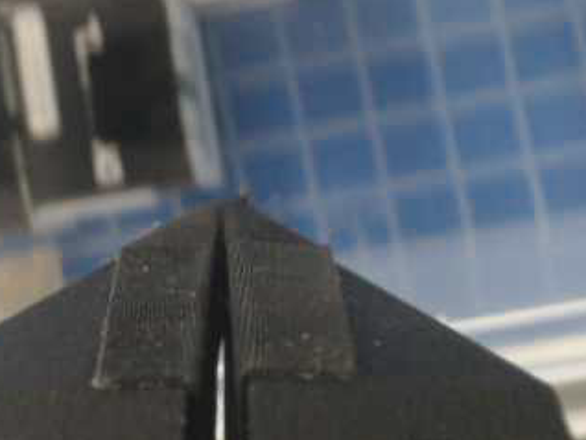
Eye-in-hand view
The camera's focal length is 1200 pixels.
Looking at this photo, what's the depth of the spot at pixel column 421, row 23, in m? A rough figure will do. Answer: Roughly 0.39 m from the viewpoint.
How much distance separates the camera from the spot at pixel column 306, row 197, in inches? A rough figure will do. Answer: Depth: 15 in.
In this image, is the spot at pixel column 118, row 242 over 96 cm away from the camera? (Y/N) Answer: N.
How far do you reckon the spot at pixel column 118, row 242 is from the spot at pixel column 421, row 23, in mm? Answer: Just about 120 mm.
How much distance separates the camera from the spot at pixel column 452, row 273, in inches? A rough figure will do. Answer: The depth is 15 in.
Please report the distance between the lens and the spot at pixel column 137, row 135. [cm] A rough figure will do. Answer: I'd estimate 33 cm.
